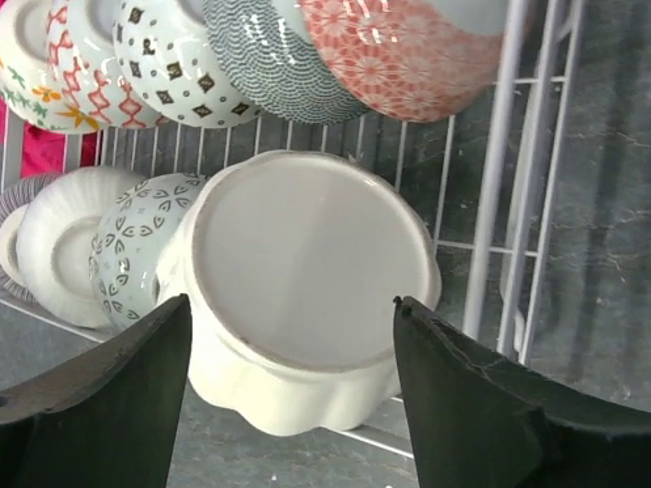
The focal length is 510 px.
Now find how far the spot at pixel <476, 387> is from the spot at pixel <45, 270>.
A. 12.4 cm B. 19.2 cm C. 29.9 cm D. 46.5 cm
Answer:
C
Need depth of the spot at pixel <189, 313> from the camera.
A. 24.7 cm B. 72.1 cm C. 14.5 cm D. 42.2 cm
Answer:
C
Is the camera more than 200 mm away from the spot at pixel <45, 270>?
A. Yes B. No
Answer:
A
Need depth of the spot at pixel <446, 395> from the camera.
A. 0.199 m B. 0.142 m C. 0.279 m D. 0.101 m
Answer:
D
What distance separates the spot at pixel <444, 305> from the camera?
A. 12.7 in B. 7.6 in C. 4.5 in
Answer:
A
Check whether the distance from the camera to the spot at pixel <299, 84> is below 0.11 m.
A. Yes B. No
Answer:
B
